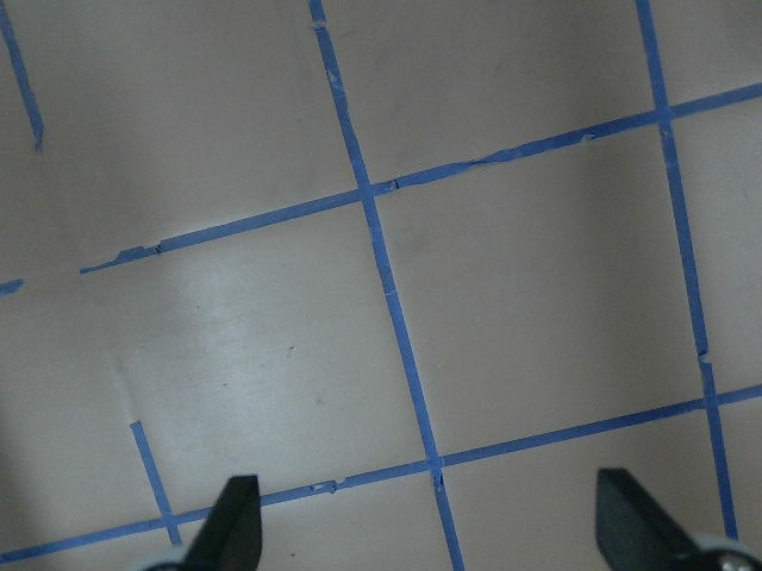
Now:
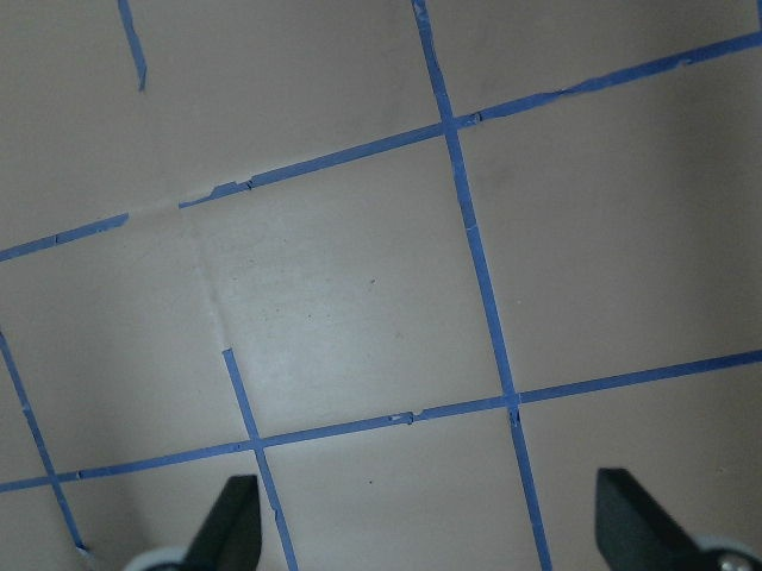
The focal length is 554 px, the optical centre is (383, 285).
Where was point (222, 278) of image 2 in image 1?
[129, 347]
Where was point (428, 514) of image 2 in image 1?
out of view
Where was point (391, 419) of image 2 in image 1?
[312, 488]
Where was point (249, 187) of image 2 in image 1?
[157, 252]
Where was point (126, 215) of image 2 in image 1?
[21, 281]
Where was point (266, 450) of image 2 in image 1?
[180, 527]
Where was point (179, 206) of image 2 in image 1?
[80, 271]
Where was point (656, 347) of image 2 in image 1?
[571, 407]
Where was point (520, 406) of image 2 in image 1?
[444, 469]
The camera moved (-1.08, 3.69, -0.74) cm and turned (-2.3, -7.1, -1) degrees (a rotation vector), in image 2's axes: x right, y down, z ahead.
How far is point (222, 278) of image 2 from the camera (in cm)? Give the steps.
In image 1: (129, 347)
Lens distortion: small
With the camera's turn undone = (129, 347) rotated by (2.3, 7.1, 1) degrees = (208, 319)
Disparity in y = 319 - 278 = 41 px
Pixels from centre = 319 - 285 = 34 px
Depth = (focal length * move down - pixels from centre * move ahead) / disparity = (554 * 3.69 - 34 * (-0.74)) / 41 = (2044.26 - (-25.16)) / 41 = 2069.42 / 41 = 50.5 cm
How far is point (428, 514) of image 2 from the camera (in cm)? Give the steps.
In image 1: out of view, so can't triangulate
Depth by eye ~ 52.5 cm
